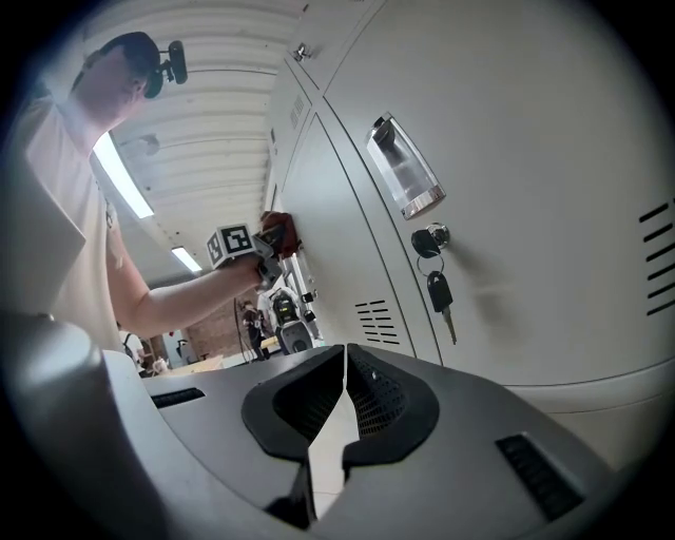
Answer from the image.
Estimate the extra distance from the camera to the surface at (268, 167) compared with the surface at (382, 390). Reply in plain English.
With the surface at (382, 390) set to zero depth, the surface at (268, 167) sits at 164.2 cm.
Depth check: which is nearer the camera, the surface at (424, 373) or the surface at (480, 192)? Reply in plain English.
In this photo, of the surface at (424, 373) and the surface at (480, 192), the one closer to the camera is the surface at (424, 373).
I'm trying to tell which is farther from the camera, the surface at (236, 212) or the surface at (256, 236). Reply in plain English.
Between the surface at (236, 212) and the surface at (256, 236), the greater distance from the camera belongs to the surface at (236, 212).
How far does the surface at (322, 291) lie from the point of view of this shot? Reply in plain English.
Relative to the camera, the surface at (322, 291) sits at a depth of 38.9 cm.
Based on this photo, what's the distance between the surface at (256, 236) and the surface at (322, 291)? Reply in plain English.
The direct distance between the surface at (256, 236) and the surface at (322, 291) works out to 20.0 cm.
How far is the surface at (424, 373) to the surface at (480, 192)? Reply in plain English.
Taking depth into account, the surface at (424, 373) and the surface at (480, 192) are 13.4 cm apart.
